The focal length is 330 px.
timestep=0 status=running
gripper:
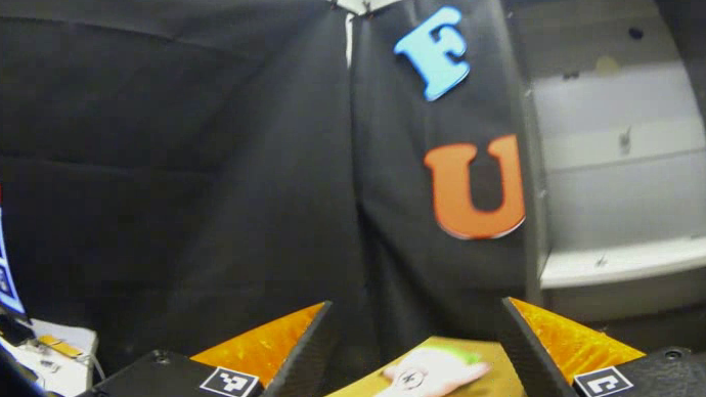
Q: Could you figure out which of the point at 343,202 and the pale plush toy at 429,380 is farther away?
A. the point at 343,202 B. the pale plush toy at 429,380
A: A.
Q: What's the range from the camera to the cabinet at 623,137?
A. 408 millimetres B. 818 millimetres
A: A.
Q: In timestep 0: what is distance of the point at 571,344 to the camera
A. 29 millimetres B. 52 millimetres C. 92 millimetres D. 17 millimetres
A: C.
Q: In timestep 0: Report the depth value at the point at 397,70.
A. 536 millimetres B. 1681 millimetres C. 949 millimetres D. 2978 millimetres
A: C.
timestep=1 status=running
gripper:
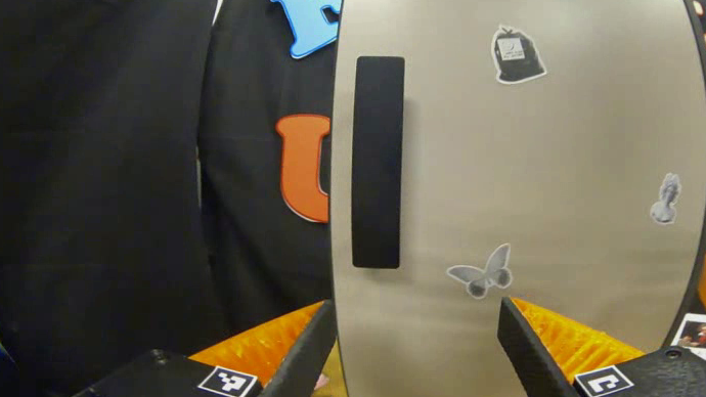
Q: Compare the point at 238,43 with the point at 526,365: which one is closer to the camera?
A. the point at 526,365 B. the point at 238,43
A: A.
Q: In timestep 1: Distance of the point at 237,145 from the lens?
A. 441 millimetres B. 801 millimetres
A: B.
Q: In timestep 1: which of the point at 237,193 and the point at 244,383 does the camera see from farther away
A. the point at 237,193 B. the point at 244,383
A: A.
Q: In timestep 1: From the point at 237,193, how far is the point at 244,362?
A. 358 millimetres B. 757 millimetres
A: B.
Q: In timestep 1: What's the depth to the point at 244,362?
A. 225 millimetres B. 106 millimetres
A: B.
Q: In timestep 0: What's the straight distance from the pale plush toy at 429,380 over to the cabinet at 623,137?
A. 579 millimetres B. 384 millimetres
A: A.
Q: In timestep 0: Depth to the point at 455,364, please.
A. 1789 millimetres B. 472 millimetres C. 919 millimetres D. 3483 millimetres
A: B.
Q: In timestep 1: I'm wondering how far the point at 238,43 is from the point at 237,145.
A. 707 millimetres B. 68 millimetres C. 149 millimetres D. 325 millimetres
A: D.
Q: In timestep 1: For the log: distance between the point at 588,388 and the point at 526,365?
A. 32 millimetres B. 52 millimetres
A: B.
